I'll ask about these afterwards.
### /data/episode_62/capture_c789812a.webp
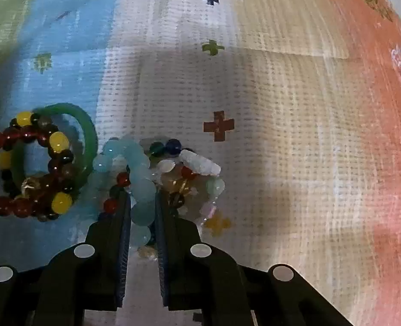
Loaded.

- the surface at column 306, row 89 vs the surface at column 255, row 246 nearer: the surface at column 255, row 246
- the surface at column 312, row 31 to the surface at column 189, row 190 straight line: 161 millimeters
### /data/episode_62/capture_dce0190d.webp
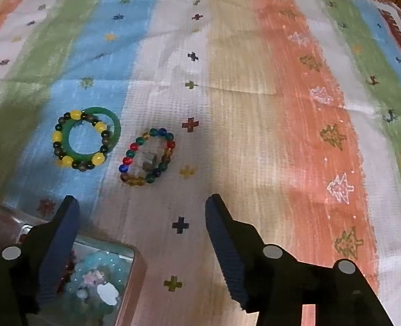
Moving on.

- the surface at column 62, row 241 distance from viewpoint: 89 millimeters
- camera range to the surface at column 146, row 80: 329 millimeters
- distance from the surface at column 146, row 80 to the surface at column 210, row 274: 246 millimeters
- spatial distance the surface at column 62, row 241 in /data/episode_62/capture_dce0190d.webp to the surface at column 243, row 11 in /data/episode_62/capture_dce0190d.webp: 486 millimeters
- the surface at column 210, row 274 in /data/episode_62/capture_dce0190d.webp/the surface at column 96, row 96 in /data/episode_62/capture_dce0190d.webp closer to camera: the surface at column 210, row 274 in /data/episode_62/capture_dce0190d.webp
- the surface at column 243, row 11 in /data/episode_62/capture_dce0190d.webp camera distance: 434 millimeters
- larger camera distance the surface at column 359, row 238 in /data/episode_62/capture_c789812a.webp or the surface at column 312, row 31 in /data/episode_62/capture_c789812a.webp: the surface at column 312, row 31 in /data/episode_62/capture_c789812a.webp
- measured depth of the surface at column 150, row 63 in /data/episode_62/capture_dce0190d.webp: 343 millimeters
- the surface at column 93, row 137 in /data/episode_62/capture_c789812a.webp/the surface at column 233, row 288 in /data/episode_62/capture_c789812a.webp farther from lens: the surface at column 93, row 137 in /data/episode_62/capture_c789812a.webp
